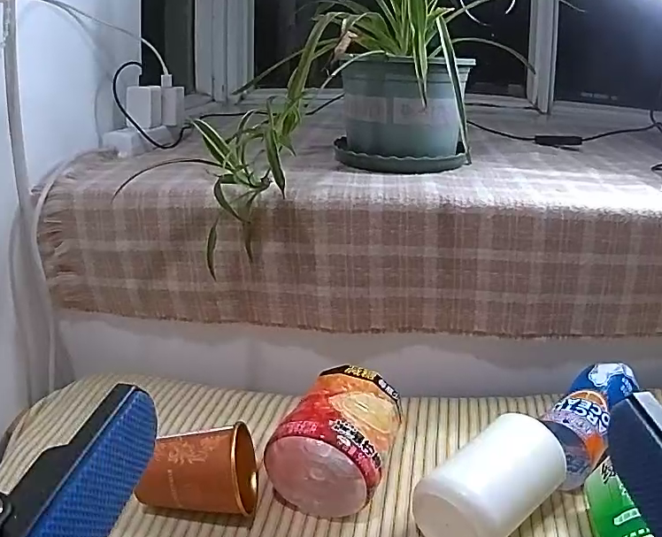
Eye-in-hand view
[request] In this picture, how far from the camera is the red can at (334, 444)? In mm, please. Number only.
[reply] 348
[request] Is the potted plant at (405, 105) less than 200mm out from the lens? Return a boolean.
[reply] False
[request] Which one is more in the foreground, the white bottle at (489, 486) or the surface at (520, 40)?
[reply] white bottle at (489, 486)
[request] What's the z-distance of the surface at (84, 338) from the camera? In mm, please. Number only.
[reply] 561
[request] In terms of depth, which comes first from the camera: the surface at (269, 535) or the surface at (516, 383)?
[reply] surface at (269, 535)
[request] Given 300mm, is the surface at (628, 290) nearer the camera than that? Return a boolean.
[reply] False
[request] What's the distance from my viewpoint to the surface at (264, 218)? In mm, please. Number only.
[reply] 481
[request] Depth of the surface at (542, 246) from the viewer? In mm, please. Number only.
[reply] 460
